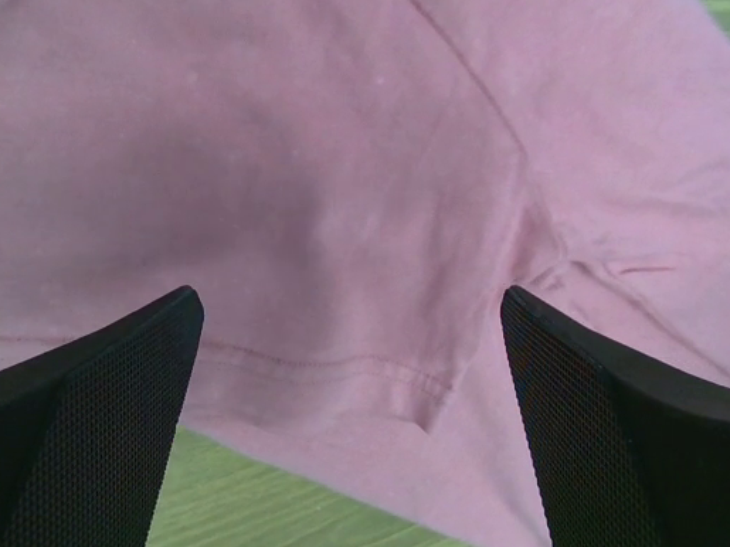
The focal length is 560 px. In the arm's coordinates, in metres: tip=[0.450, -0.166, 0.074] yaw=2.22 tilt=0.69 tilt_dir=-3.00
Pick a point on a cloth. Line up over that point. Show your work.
Cloth: pixel (353, 108)
Spot straight below the gripper: (300, 245)
Offset right in the image ≈ 0.020 m
Offset up in the image ≈ 0.046 m
Image right, in the arm's axes = (cos(yaw), sin(yaw)) = (cos(2.22), sin(2.22)) = (-0.605, 0.797)
Image up, in the arm's axes = (-sin(yaw), cos(yaw)) = (-0.797, -0.605)
Move = offset right × image right + offset up × image up = 0.020 × (-0.605, 0.797) + 0.046 × (-0.797, -0.605) = (-0.049, -0.012) m
New position = tip + move = (0.450, -0.166) + (-0.049, -0.012) = (0.401, -0.178) m
Distance to move = √((-0.049)² + (-0.012)²) = 0.050 m
Already lined up (within 0.02 m)? 0.050 ≥ 0.02, so no
